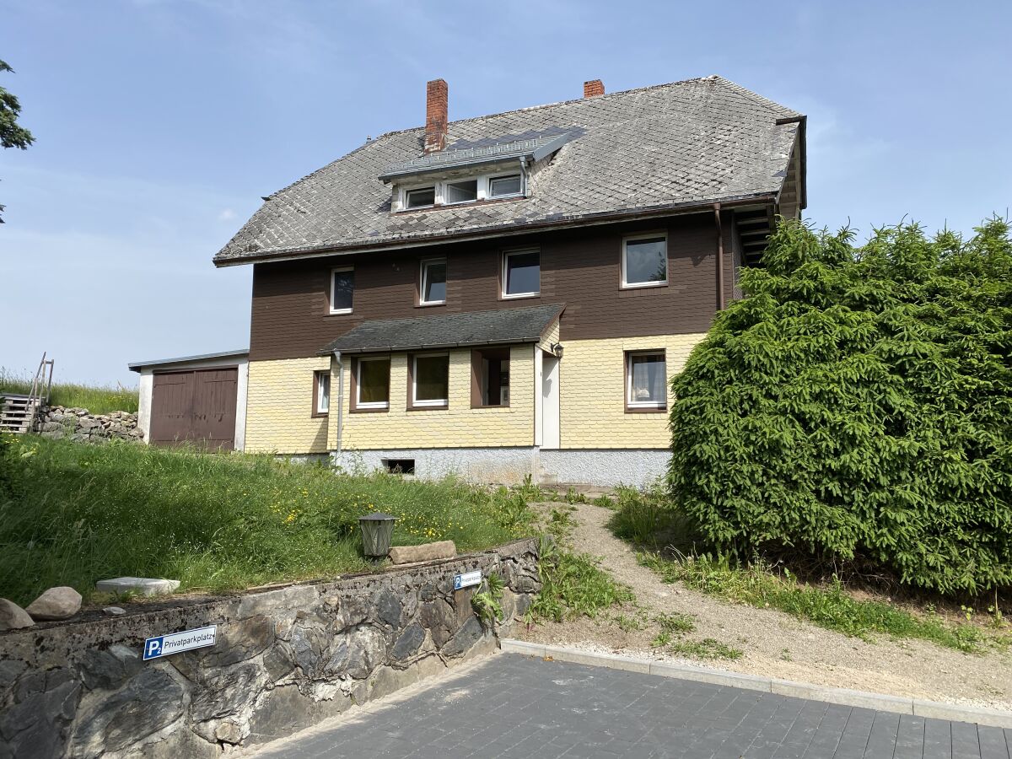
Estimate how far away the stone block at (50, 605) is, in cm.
439.1
